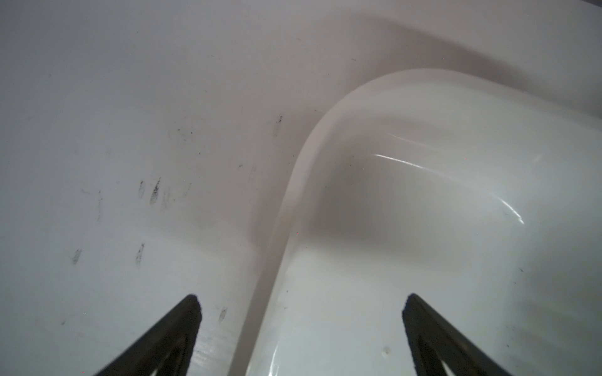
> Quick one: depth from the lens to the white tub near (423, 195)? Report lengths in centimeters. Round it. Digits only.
13
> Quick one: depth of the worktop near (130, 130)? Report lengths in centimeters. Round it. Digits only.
14
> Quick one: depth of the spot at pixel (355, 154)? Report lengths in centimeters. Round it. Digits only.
14
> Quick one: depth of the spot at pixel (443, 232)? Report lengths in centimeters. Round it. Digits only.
13
